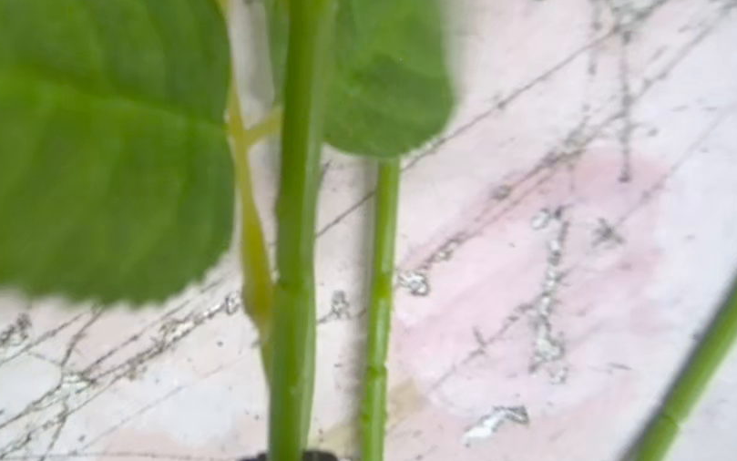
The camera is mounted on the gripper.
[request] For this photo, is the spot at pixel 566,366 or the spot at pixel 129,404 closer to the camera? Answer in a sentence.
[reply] Looking at the spot at pixel 566,366 and the spot at pixel 129,404, what sits nearer the lens is the spot at pixel 129,404.
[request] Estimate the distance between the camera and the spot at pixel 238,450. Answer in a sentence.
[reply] The z-distance from the camera to the spot at pixel 238,450 is 14.5 centimetres.
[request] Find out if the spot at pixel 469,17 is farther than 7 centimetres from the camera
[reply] yes
